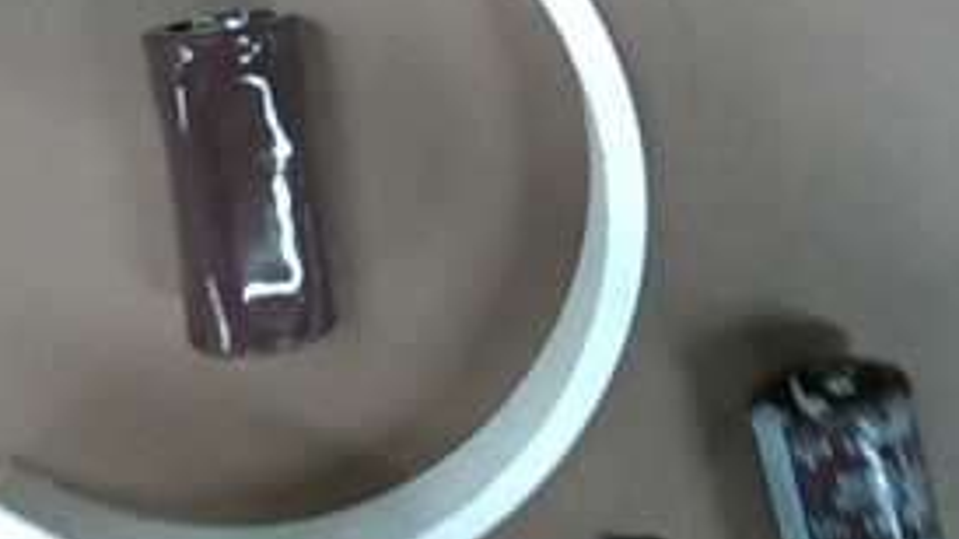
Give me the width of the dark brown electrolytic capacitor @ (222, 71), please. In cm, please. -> 2.6 cm
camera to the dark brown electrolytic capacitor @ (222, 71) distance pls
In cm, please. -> 24.8 cm
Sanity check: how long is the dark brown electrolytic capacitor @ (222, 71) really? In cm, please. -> 6.2 cm
